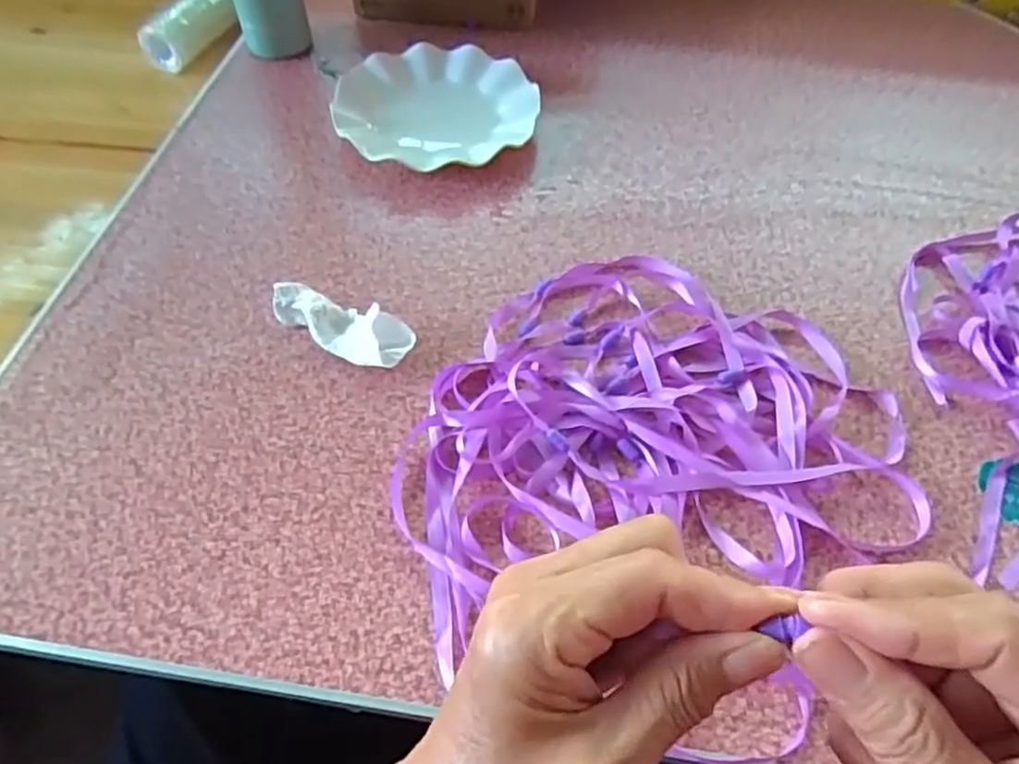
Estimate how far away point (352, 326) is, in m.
0.471
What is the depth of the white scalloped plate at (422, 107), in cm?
63.2
